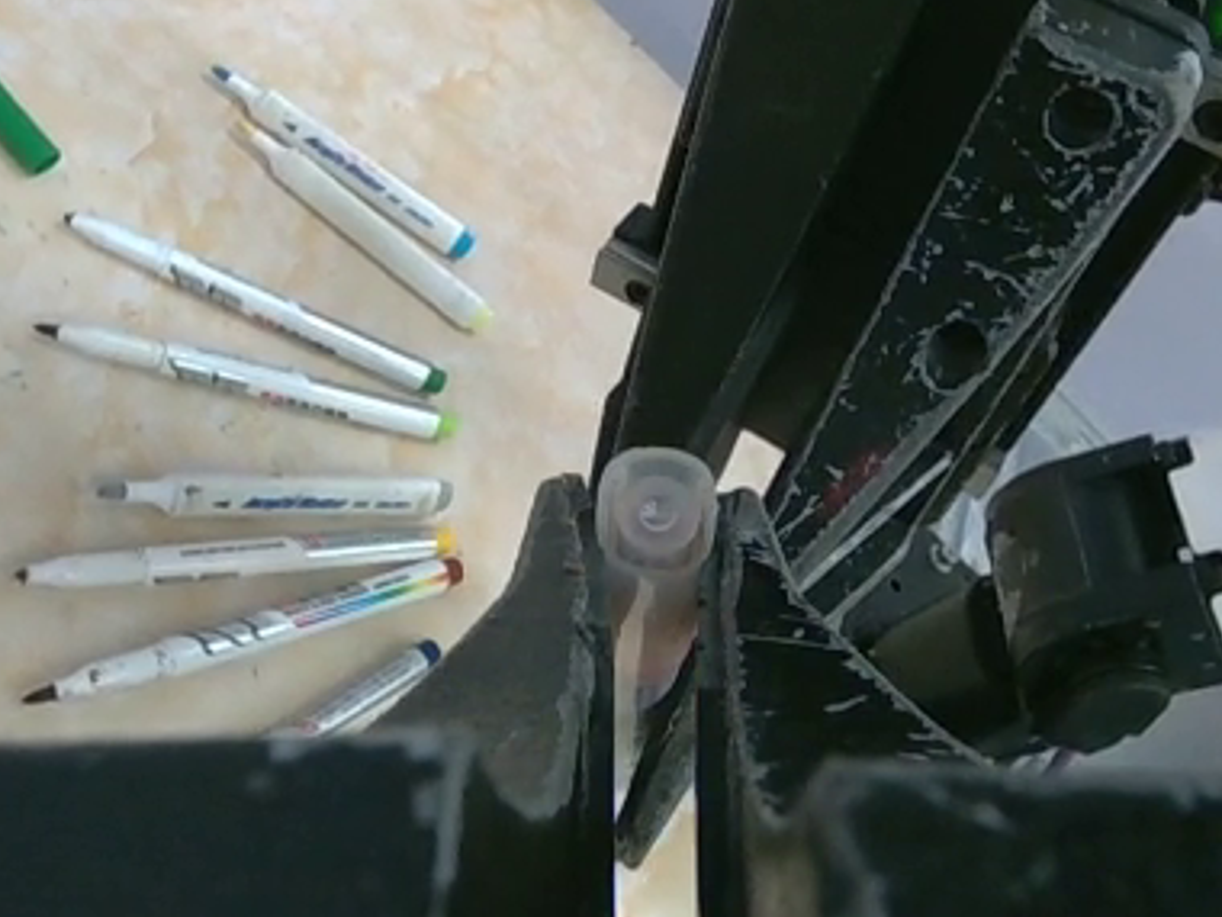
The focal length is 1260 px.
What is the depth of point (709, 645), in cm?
9.7
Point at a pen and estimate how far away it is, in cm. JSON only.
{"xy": [188, 651], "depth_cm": 32.5}
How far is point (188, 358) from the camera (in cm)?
37.2
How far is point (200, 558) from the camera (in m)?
0.34
